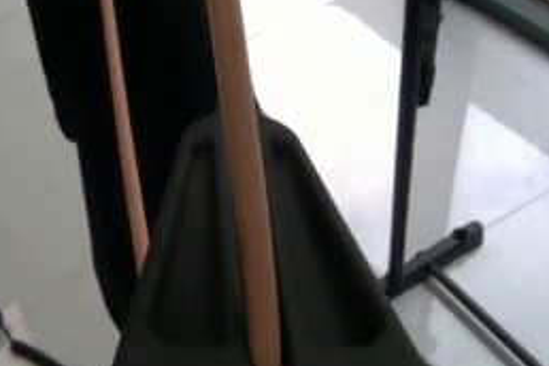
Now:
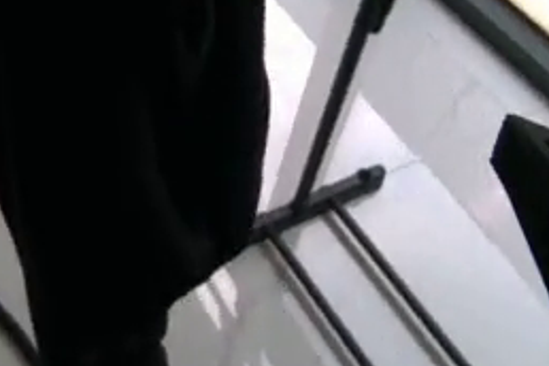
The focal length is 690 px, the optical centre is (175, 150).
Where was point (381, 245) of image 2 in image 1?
[491, 309]
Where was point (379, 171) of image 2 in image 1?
[476, 228]
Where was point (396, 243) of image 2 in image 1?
[508, 301]
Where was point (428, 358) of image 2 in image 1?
out of view
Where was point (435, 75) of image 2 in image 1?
[525, 113]
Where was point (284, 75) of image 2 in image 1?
[366, 141]
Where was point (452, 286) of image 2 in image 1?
out of view
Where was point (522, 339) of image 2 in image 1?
out of view
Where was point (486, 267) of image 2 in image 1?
out of view
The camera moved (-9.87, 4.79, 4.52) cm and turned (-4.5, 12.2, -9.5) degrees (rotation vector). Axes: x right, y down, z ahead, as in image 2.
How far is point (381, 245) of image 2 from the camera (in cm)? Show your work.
In image 1: (491, 309)
Lens distortion: small
Corrected for the turn = (491, 309) rotated by (4.5, -12.2, 9.5) degrees = (301, 279)
Disparity in x = 301 - 381 = -80 px
Pixels from centre = 301 - 175 = 126 px
Depth = (focal length * move right - pixels from centre * move ahead) / disparity = (690 * (-9.87) - 126 * 4.52) / (-80) = (-6810.3 - 569.52) / (-80) = -7379.82 / (-80) = 92.2 cm
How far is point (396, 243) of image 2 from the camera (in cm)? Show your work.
In image 1: (508, 301)
Lens distortion: small
Corrected for the turn = (508, 301) rotated by (4.5, -12.2, 9.5) degrees = (316, 273)
Disparity in x = 316 - 396 = -80 px
Pixels from centre = 316 - 175 = 141 px
Depth = (focal length * move right - pixels from centre * move ahead) / disparity = (690 * (-9.87) - 141 * 4.52) / (-80) = (-6810.3 - 637.32) / (-80) = -7447.62 / (-80) = 93.1 cm
